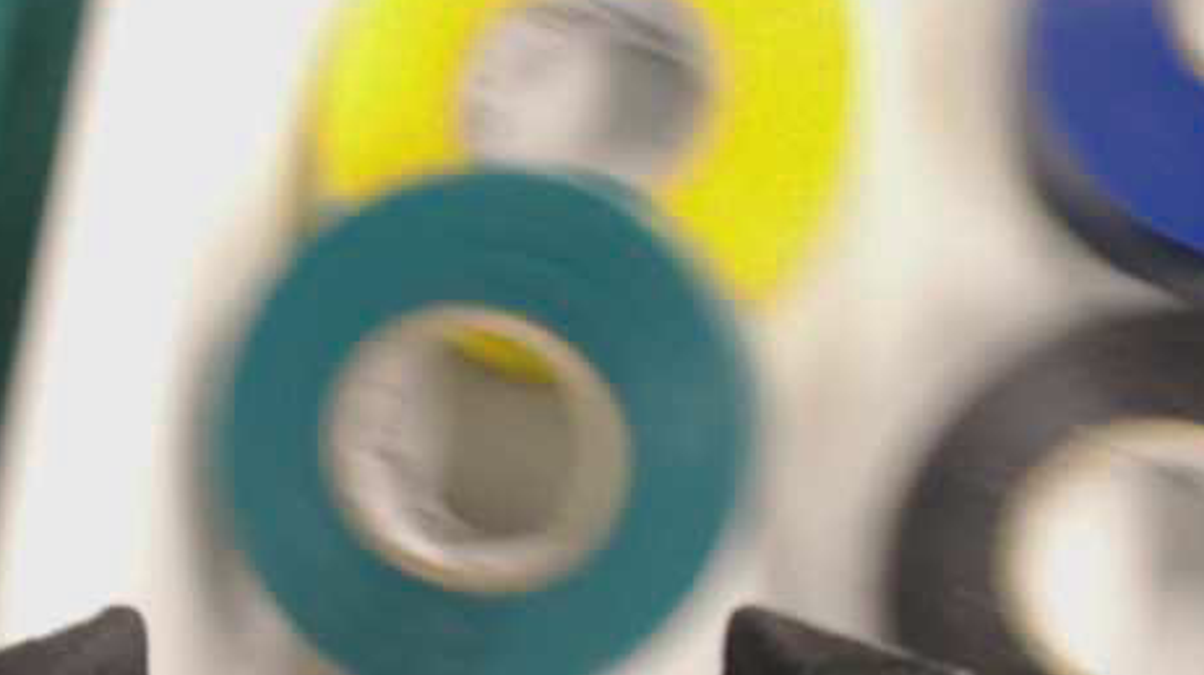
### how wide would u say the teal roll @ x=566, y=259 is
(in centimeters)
6.9

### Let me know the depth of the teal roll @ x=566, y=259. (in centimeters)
20.6

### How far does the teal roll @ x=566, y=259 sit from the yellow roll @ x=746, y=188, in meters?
0.034

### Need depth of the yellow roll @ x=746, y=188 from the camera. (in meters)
0.223

